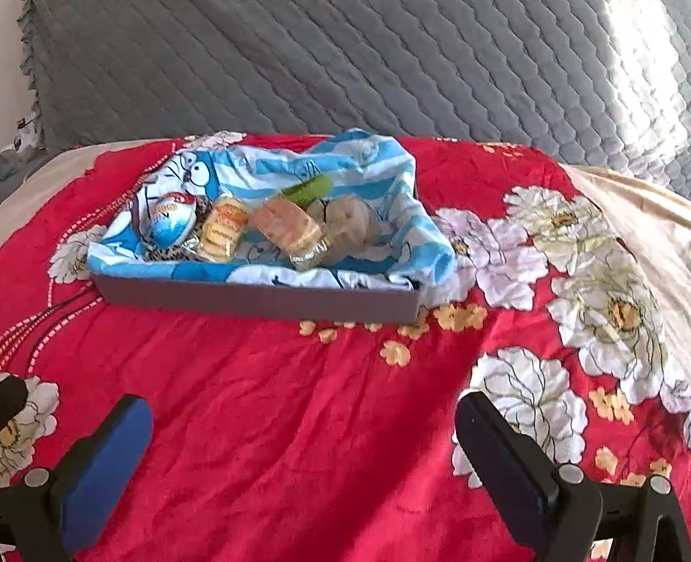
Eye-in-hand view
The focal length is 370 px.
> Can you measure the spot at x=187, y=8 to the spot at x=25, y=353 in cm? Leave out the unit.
62.2
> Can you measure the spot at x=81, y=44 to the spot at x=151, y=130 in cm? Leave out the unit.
27.2
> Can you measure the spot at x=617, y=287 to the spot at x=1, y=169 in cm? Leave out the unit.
134.9
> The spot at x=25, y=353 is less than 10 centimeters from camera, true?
No
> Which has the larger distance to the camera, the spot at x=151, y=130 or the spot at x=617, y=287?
spot at x=151, y=130
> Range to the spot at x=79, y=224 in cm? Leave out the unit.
39.9
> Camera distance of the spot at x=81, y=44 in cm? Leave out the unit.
51.2
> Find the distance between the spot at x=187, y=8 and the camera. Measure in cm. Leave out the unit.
49.8
